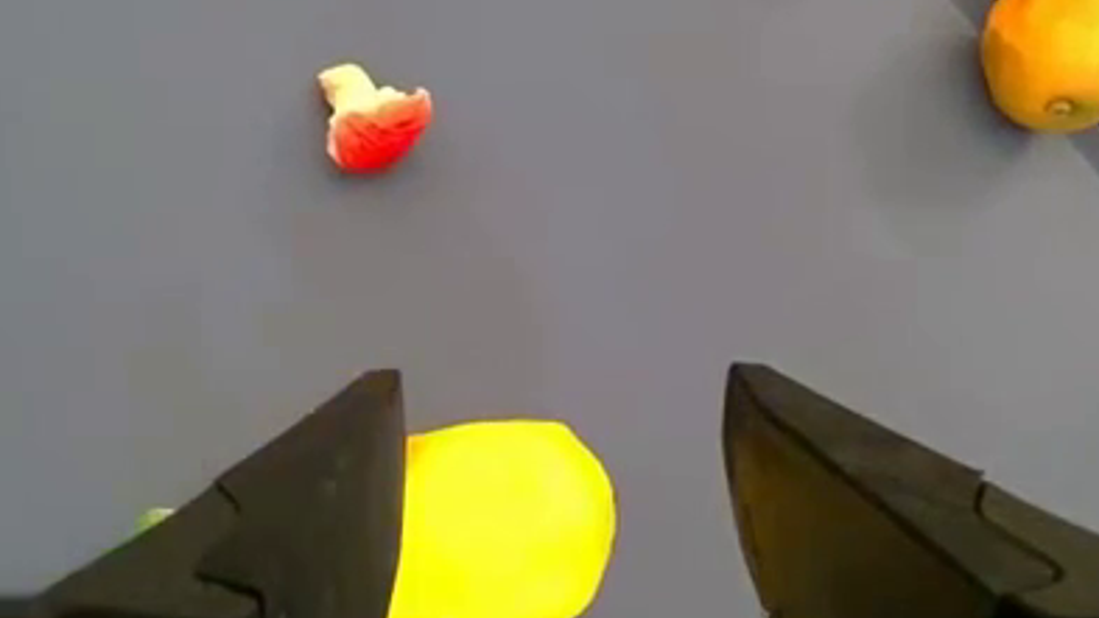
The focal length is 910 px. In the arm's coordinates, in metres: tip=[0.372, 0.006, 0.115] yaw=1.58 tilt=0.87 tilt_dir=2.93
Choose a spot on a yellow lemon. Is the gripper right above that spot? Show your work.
Yellow lemon: at (510, 515)
Spot straight below the gripper: (418, 544)
Gap right in the image ≈ 0.019 m
Gap up in the image ≈ 0.006 m
Image right, in the arm's axes = (cos(yaw), sin(yaw)) = (cos(1.58), sin(1.58)) = (-0.009, 1.000)
Image up, in the arm's axes = (-sin(yaw), cos(yaw)) = (-1.000, -0.009)
Move = gap right × image right + gap up × image up = 0.019 × (-0.009, 1.000) + 0.006 × (-1.000, -0.009) = (-0.006, 0.019) m
New position = tip + move = (0.372, 0.006) + (-0.006, 0.019) = (0.366, 0.025) m
Distance to move = √((-0.006)² + 0.019²) = 0.01992 m
Lined up (within 0.02 m)? 0.01992 < 0.02, so yes
